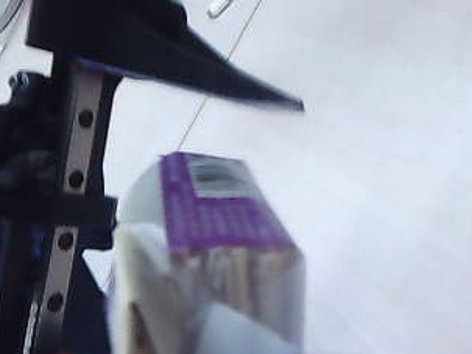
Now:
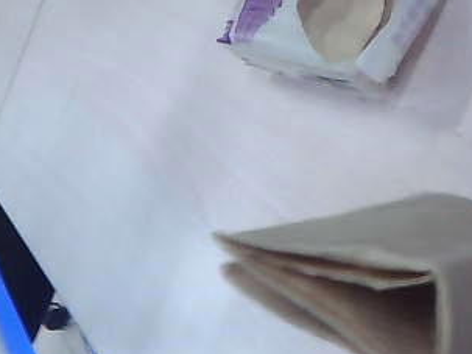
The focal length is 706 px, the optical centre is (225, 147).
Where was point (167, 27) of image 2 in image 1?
[293, 190]
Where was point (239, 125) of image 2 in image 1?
[355, 286]
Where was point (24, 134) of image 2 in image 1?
hidden
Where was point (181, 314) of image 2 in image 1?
out of view
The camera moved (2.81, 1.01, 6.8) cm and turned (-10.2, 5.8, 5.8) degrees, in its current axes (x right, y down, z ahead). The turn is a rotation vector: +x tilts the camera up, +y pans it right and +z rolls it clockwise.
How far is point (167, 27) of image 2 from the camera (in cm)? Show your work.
In image 1: (293, 190)
Lens distortion: small
Corrected for the turn = (293, 190) rotated by (10.2, -5.8, -5.8) degrees = (219, 61)
Shift in x = 219 - 167 = 52 px
Pixels from centre = 219 - 225 = -6 px
Depth = (focal length * move right - pixels from centre * move ahead) / shift = (706 * 2.81 - (-6) * 6.8) / 52 = (1983.86 - (-40.8)) / 52 = 2024.66 / 52 = 38.9 cm
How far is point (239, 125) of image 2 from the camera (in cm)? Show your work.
In image 1: (355, 286)
Lens distortion: small
Corrected for the turn = (355, 286) rotated by (10.2, -5.8, -5.8) degrees = (287, 148)
Shift in x = 287 - 239 = 48 px
Pixels from centre = 287 - 225 = 62 px
Depth = (focal length * move right - pixels from centre * move ahead) / shift = (706 * 2.81 - 62 * 6.8) / 48 = (1983.86 - 421.6) / 48 = 1562.26 / 48 = 32.5 cm
